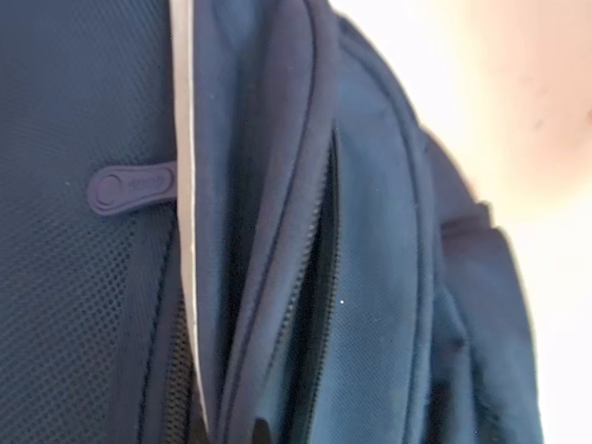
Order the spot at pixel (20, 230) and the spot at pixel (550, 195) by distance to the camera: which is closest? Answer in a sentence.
In the comparison between the spot at pixel (20, 230) and the spot at pixel (550, 195), the closer to the camera is the spot at pixel (20, 230).
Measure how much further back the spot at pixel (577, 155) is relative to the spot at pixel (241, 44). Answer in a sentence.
Seen from the camera, the spot at pixel (577, 155) lies further off than the spot at pixel (241, 44) by about 13.9cm.
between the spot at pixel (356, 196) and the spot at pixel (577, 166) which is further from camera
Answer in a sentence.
Looking at the spot at pixel (356, 196) and the spot at pixel (577, 166), the one further back is the spot at pixel (577, 166).
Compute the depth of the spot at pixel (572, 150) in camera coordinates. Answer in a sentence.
The camera's distance to the spot at pixel (572, 150) comes out to 23.9cm.
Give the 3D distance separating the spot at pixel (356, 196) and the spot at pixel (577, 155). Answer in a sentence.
The straight-line distance between the spot at pixel (356, 196) and the spot at pixel (577, 155) is 17.2cm.
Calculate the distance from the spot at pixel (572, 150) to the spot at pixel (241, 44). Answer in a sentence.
The distance of the spot at pixel (572, 150) from the spot at pixel (241, 44) is about 20.2cm.
